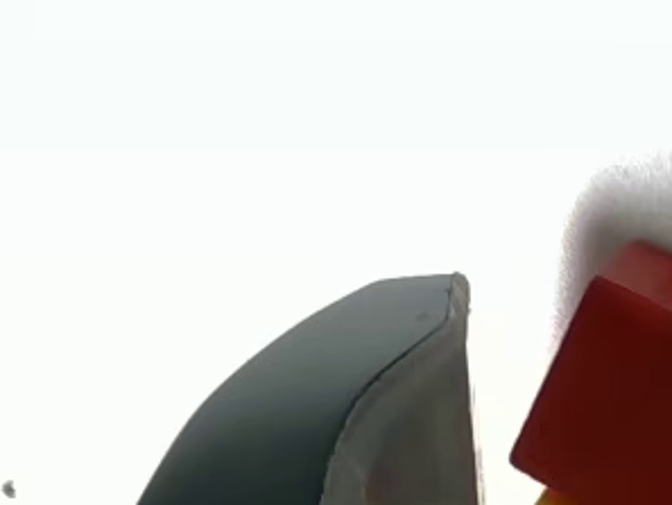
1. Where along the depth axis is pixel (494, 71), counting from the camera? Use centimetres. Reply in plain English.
Pixel (494, 71) lies at roughly 19 cm from the camera.
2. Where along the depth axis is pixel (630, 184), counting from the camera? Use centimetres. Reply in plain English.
Pixel (630, 184) lies at roughly 18 cm from the camera.
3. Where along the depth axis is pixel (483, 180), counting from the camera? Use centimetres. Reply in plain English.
Pixel (483, 180) lies at roughly 19 cm from the camera.
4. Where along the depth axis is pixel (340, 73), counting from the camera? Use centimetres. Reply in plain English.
Pixel (340, 73) lies at roughly 20 cm from the camera.
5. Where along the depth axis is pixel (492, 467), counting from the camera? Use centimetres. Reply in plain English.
Pixel (492, 467) lies at roughly 20 cm from the camera.
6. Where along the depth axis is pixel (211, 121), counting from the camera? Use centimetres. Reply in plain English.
Pixel (211, 121) lies at roughly 22 cm from the camera.
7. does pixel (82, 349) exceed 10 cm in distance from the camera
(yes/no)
yes
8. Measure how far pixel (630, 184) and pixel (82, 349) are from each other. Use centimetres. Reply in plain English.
The straight-line distance between pixel (630, 184) and pixel (82, 349) is 16 cm.
